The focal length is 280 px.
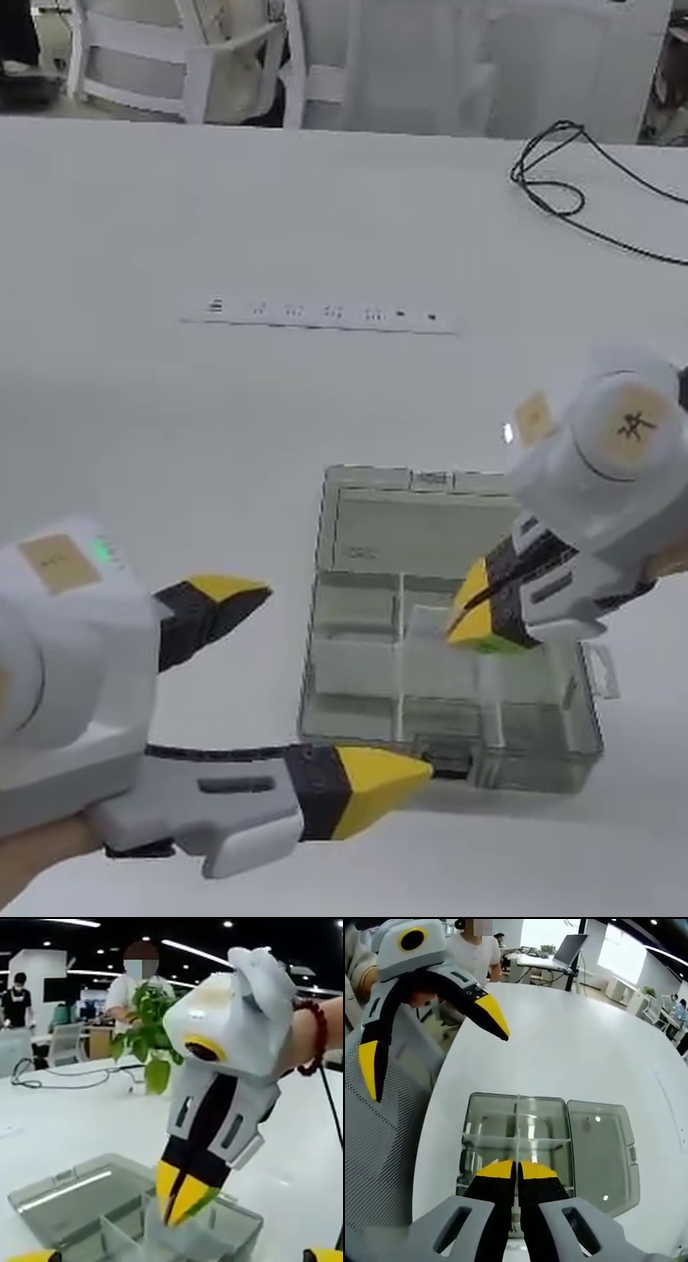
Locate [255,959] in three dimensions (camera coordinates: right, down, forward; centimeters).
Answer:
(4.7, -7.7, 14.2)

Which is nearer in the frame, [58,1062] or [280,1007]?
[280,1007]

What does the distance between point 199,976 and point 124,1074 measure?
17.490ft

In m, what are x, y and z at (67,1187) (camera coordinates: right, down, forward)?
(-0.124, 0.112, 0.297)

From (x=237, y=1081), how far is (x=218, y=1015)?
0.233 ft

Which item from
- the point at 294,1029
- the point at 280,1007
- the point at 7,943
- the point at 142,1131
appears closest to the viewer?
the point at 280,1007

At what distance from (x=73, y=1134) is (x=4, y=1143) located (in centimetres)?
14.0

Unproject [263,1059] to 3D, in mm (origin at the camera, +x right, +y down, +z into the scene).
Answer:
(55, -20, 160)

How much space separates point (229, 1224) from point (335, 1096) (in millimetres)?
882

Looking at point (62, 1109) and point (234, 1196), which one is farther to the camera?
point (62, 1109)

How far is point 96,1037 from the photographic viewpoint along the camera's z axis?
14.624 ft

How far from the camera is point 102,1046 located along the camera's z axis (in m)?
4.493

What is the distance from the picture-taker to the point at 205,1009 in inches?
6.02

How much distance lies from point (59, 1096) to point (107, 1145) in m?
0.343

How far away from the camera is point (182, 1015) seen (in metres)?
0.160

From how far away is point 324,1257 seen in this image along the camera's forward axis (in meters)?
0.083

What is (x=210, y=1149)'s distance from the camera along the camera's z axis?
7.60 inches

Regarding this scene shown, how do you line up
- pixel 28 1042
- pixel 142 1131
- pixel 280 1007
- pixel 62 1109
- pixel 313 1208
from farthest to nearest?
pixel 28 1042 → pixel 62 1109 → pixel 142 1131 → pixel 313 1208 → pixel 280 1007

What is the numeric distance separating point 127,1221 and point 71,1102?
500 millimetres

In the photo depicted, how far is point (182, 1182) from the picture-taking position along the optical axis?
0.201m

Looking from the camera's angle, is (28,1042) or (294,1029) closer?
(294,1029)

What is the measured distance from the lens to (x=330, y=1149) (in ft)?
1.583

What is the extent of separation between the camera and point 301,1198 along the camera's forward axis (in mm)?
331
